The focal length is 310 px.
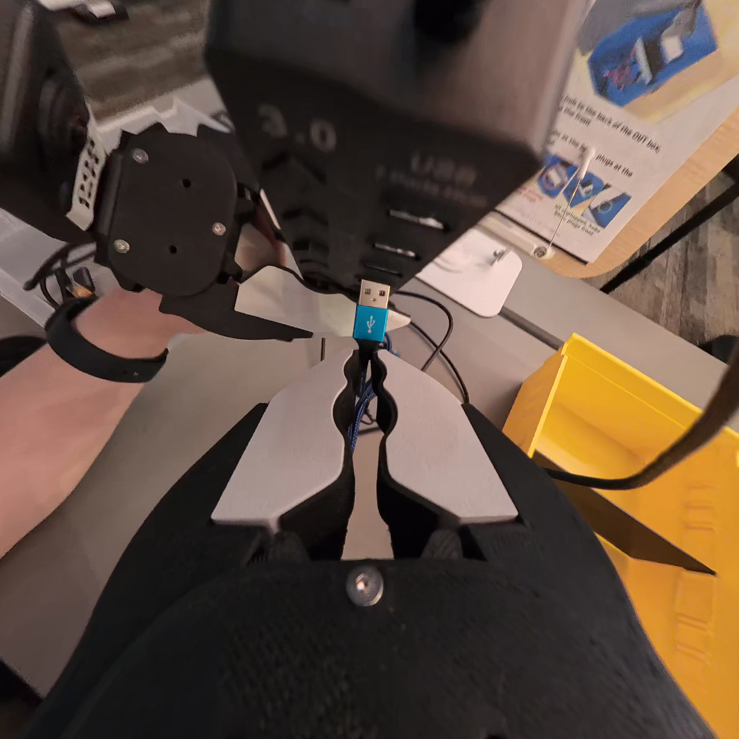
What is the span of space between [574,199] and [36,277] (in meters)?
0.557

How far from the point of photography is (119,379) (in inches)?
9.02

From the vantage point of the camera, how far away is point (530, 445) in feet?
0.914

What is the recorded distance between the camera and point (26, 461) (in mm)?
231

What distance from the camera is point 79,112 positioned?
9.1cm

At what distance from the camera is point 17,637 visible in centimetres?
24.0

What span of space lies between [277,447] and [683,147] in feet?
1.333

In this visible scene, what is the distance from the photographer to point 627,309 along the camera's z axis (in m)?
0.536

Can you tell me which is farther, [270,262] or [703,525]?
[703,525]

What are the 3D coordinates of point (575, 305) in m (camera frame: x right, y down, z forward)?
(0.344, -0.106, 0.516)

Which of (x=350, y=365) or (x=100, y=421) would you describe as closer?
(x=350, y=365)

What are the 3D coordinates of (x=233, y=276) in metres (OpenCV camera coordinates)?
(-0.068, -0.046, 0.155)

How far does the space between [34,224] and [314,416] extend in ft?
0.433

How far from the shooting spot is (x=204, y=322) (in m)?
0.151

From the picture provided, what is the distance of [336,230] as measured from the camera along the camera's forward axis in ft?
0.261

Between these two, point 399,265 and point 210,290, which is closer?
point 399,265

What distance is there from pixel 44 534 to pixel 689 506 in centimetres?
63.0
